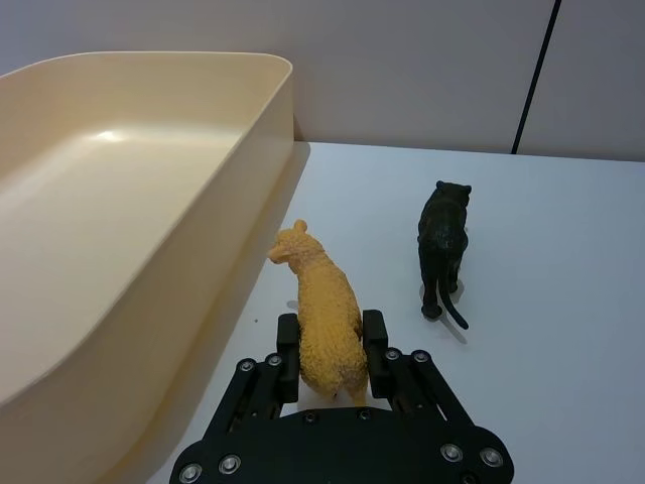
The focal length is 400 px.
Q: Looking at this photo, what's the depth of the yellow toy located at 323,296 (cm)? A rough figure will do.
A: 17 centimetres
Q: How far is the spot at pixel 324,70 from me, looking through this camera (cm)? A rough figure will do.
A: 35 centimetres
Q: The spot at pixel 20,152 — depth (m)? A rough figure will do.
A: 0.34 metres
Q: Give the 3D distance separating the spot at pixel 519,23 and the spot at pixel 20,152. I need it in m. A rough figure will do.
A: 0.42 metres
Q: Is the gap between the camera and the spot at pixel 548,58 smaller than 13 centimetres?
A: nope
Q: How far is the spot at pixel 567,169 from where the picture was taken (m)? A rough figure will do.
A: 0.34 metres
